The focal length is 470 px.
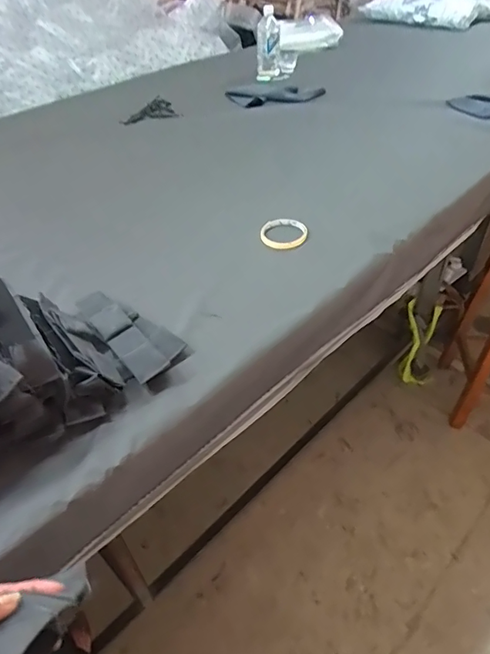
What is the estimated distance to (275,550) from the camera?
1.273 metres

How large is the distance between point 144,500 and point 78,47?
5.500ft

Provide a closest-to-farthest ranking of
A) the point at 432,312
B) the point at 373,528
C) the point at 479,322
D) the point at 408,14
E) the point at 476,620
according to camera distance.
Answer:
the point at 476,620 → the point at 373,528 → the point at 432,312 → the point at 479,322 → the point at 408,14

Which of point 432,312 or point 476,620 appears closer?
point 476,620

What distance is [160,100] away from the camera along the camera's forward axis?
1.448m

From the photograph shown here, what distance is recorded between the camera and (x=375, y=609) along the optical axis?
1.153m

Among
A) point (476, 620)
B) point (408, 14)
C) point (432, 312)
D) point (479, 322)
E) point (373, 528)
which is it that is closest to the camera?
point (476, 620)

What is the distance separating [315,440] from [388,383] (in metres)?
0.354

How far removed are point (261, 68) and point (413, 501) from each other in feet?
4.867

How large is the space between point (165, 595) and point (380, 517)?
2.049 ft

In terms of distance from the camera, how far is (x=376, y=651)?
1.139 m

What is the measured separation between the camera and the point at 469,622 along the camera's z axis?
111.4cm

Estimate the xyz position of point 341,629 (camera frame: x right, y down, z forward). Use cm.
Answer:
(23.3, 73.3, 113.9)

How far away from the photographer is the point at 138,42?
1.751 meters

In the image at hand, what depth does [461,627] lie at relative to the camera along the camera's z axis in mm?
1106

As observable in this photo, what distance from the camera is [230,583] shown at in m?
1.234

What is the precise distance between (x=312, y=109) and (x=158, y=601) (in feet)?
4.806

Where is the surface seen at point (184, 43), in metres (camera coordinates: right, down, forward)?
(-0.237, -1.117, 1.847)

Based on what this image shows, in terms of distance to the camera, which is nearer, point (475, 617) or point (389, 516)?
point (475, 617)

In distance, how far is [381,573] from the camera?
4.171ft

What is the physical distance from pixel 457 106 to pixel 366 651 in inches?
57.40

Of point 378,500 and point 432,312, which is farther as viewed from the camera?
point 432,312

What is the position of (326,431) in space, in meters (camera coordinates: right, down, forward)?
(0.281, 0.359, 1.606)
